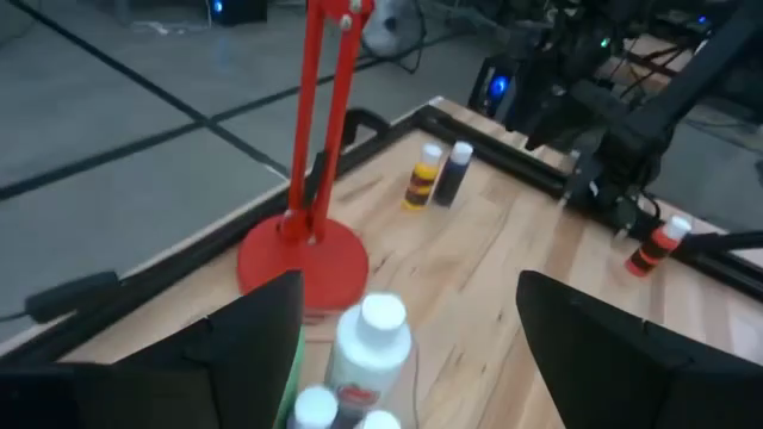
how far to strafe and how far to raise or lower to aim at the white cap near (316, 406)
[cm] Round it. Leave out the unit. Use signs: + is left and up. [+5, -14]
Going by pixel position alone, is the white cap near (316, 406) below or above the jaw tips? below
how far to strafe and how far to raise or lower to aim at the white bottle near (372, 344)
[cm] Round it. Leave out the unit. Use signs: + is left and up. [+2, -10]
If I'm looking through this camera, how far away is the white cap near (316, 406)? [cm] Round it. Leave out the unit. 24
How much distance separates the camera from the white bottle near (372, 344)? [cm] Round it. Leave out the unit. 23
